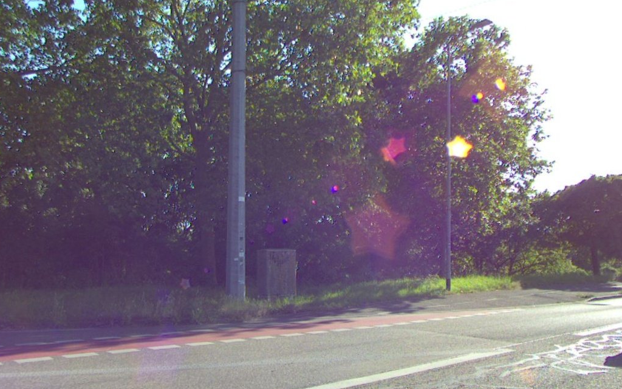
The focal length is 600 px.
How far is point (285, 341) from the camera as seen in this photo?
988cm

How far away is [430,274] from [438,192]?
4.70 metres

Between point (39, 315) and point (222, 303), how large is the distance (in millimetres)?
4430

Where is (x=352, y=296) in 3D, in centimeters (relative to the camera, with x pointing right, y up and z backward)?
(116, -287, -1763)

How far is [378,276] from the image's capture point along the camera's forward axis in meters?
24.6

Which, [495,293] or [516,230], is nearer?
[495,293]

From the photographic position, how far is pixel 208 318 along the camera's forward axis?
44.1 ft

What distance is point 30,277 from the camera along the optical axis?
19992mm

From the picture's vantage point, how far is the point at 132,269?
785 inches

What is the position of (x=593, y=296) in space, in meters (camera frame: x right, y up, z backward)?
(9.35, -3.38, -21.59)

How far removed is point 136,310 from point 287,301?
168 inches

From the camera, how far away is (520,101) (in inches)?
1036

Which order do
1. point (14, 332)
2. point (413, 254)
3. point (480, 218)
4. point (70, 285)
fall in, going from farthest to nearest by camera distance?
point (413, 254)
point (480, 218)
point (70, 285)
point (14, 332)

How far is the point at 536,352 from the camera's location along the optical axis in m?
9.41

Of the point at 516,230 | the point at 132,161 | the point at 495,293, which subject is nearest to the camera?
the point at 132,161

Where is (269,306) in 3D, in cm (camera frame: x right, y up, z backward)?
(-106, -276, -1533)

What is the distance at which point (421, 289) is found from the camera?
19.9 m

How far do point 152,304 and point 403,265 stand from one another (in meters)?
15.5

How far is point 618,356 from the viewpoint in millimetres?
9187

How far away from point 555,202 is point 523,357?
1205 inches

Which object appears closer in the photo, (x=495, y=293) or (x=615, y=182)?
(x=495, y=293)

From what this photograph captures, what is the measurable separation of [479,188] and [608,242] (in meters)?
9.91

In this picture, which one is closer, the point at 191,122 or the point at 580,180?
the point at 191,122
